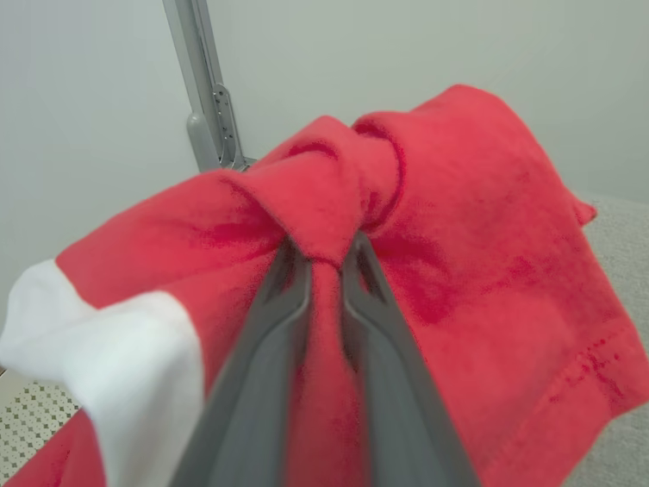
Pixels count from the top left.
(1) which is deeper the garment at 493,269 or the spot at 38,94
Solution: the spot at 38,94
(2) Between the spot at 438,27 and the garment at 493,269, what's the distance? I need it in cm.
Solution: about 56.7 cm
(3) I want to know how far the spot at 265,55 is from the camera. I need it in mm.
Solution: about 722 mm
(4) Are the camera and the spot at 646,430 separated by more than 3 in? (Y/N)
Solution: Y
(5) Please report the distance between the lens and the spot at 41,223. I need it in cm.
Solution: about 48.0 cm
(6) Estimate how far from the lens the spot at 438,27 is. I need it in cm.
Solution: about 57.4 cm
